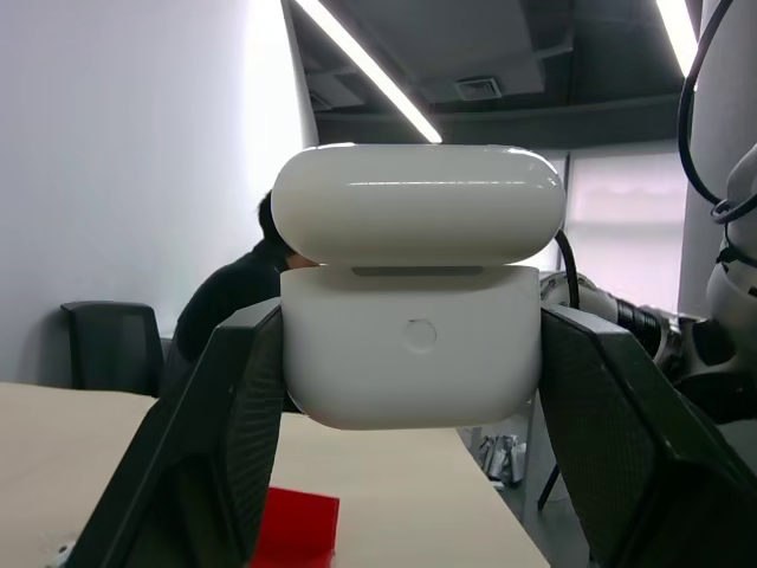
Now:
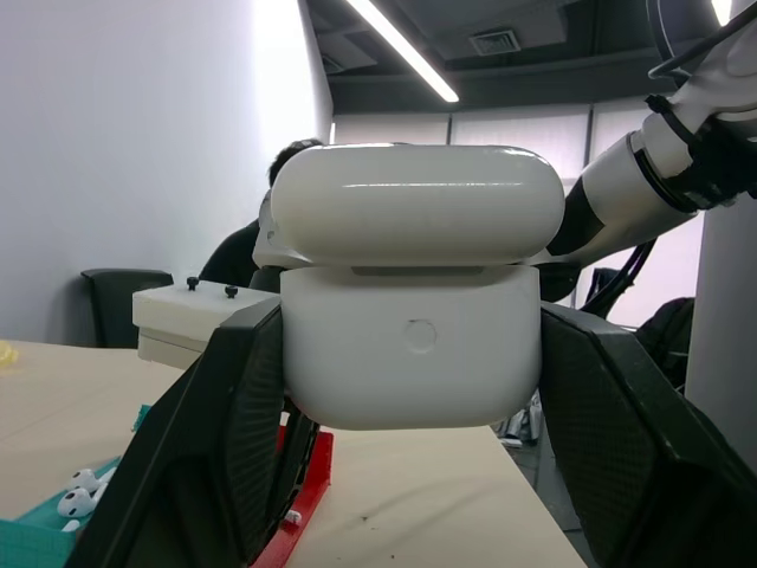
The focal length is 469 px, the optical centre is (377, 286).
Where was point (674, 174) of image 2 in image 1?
moved
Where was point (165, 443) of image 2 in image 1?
on the gripper
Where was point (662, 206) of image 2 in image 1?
moved
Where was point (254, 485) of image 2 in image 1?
on the gripper
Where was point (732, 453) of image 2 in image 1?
on the gripper
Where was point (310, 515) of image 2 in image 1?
out of view
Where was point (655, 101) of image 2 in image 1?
moved
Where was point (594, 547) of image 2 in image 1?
on the gripper
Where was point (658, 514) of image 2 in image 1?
on the gripper
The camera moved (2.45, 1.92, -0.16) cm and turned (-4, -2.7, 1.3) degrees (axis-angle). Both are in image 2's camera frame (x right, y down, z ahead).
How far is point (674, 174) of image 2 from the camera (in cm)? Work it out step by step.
Same point in image 1: it moved, so can't triangulate
Depth by eye: about 27.1 cm
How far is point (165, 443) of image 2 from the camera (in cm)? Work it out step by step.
Same point in image 1: it moves with the camera, so can't triangulate
Depth by eye: about 6.1 cm
